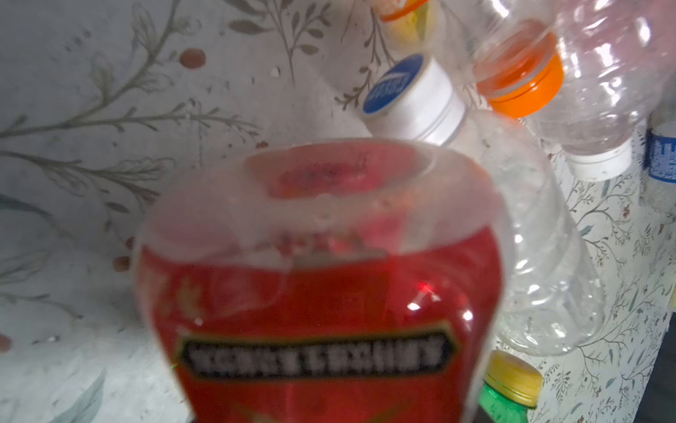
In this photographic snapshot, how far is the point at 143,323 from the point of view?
10.3 centimetres

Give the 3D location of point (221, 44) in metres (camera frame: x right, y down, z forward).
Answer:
(-0.039, -0.052, 0.101)

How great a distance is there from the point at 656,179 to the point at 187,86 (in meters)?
0.417

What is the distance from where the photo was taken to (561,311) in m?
0.130

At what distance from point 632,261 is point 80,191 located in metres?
0.492

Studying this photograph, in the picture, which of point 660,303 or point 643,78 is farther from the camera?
point 660,303

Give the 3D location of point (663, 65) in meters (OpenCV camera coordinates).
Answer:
(0.149, -0.062, 0.134)

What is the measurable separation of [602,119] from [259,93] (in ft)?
0.526

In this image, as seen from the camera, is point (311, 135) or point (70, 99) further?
point (311, 135)

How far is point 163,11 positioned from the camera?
9.2 cm

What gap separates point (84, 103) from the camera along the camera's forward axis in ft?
0.284

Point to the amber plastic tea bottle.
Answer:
(319, 320)

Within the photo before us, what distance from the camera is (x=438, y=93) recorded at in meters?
0.092

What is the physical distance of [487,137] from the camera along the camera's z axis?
0.104 m

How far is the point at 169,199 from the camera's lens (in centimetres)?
9.9

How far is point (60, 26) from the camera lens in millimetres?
81

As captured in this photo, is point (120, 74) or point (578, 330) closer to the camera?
point (120, 74)
